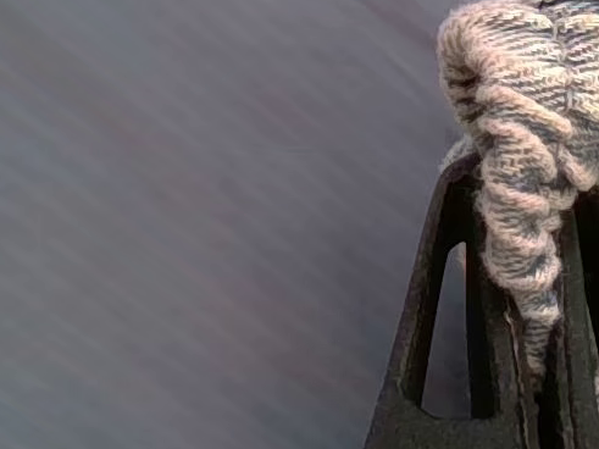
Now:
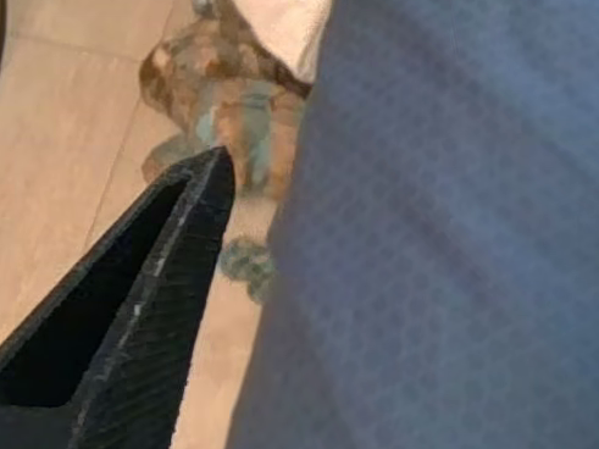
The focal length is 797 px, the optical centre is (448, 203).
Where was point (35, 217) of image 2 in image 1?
out of view
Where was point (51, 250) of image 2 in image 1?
out of view
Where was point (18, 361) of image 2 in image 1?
on the gripper
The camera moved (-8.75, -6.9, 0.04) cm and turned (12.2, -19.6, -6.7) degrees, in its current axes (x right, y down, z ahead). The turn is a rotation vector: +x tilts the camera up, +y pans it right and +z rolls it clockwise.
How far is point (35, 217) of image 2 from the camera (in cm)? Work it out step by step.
Same point in image 1: out of view, so can't triangulate
Estimated depth ≈ 90.0 cm
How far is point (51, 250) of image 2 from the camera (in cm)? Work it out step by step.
Same point in image 1: out of view, so can't triangulate
Estimated depth ≈ 88.9 cm
